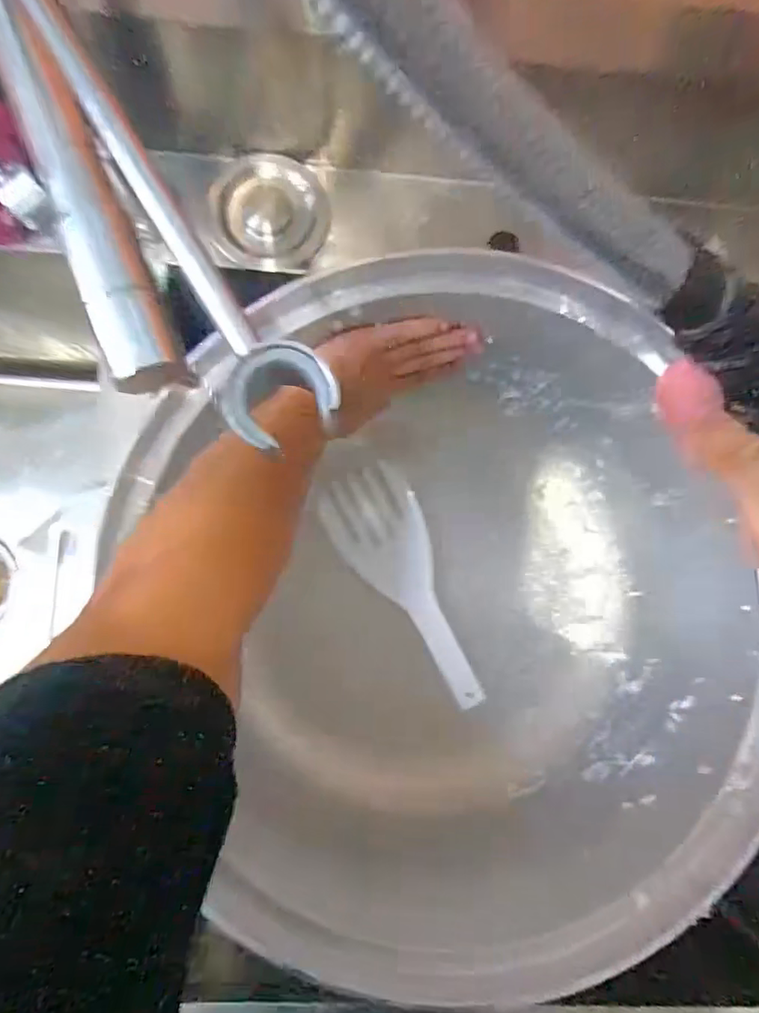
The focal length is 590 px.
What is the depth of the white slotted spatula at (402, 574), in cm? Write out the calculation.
Edges: (348, 471), (469, 710)
True size ≈ 26.4 cm
Size in the image = sqrt((469 - 348)^2 + (710 - 471)^2) = 268 px
Distance = focal length * true size / size in the image = 590 * 26.4 / 268 = 58.1 cm
